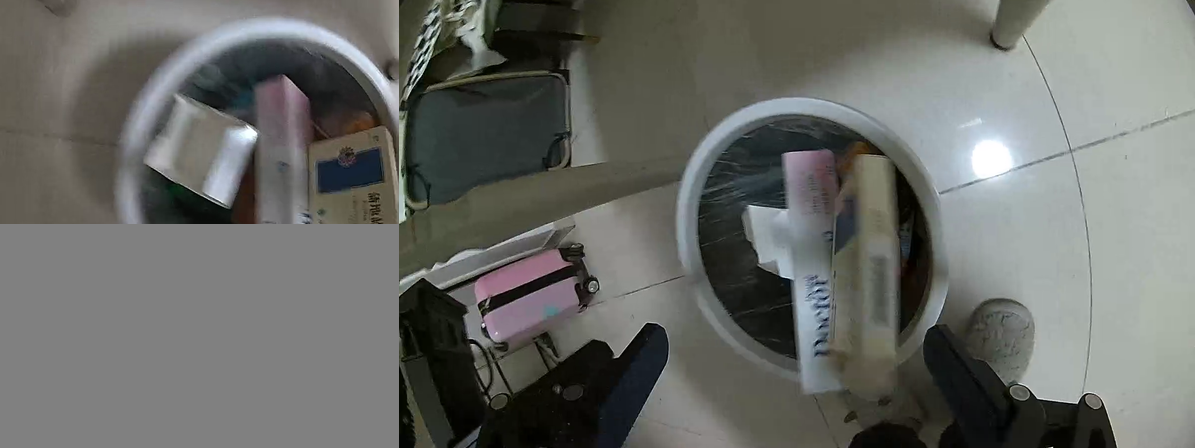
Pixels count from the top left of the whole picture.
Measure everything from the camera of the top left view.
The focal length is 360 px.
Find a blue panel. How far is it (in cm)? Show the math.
Pixel: (357, 172)
Endpoints: (344, 148), (353, 188)
Size in the image = √((353 - 344)² + (188 - 148)²) = 41 px
Real size ≈ 3.1 cm
Depth = focal length × real size / size in the image = 360 × 3.1 / 41 = 27.2 cm
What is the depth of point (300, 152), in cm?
28.8
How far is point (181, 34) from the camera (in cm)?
50.9
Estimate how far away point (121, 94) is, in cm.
50.3
